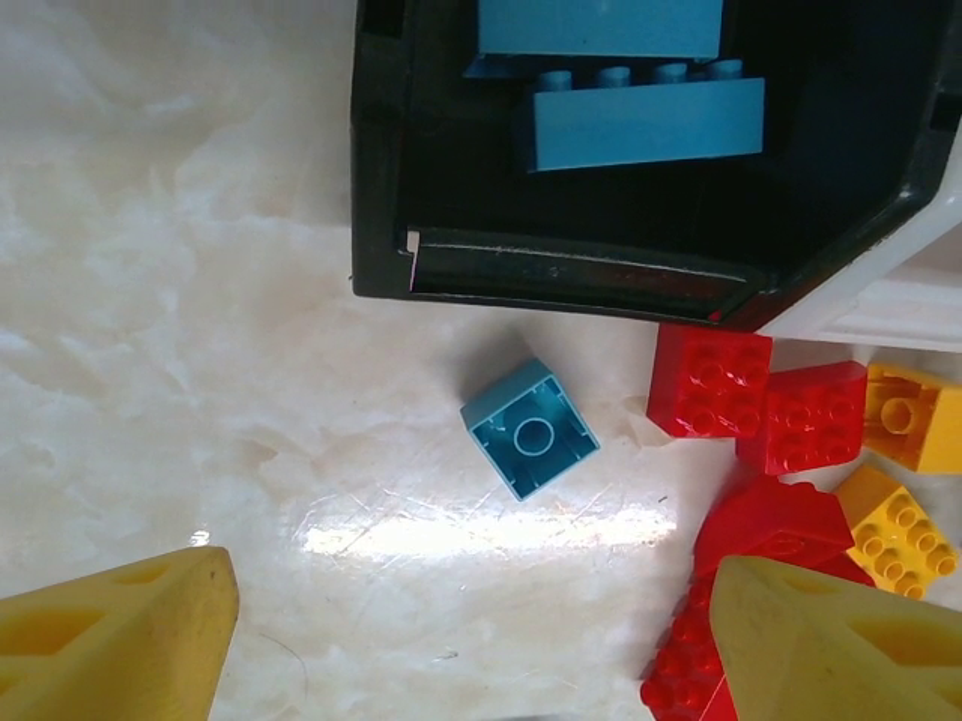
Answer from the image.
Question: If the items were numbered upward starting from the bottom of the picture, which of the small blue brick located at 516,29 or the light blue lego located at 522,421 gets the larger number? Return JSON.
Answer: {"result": "the small blue brick"}

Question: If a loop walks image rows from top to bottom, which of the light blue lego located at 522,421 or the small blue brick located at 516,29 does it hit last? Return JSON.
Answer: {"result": "the light blue lego"}

